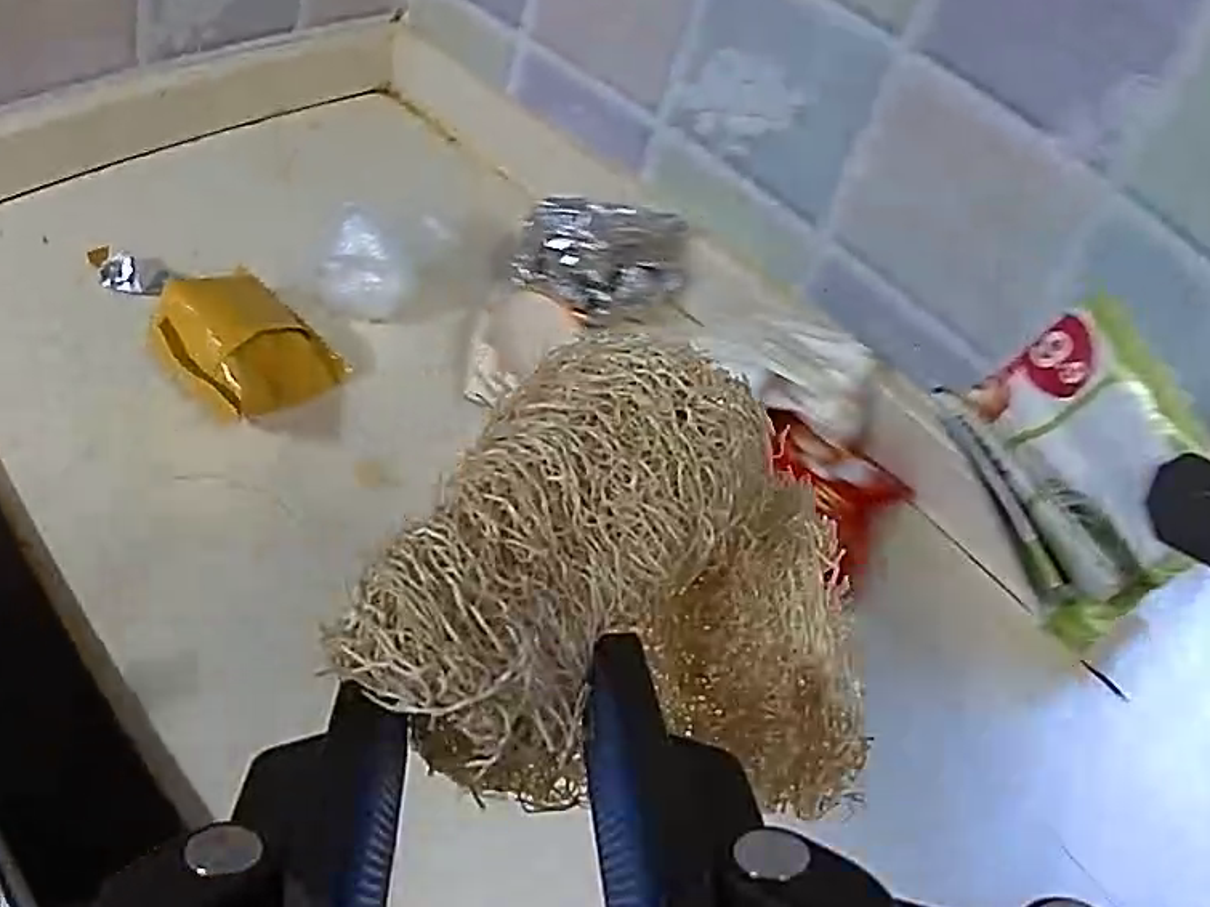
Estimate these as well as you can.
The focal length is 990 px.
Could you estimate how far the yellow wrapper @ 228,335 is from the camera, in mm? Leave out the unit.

364

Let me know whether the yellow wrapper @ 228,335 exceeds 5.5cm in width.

Yes.

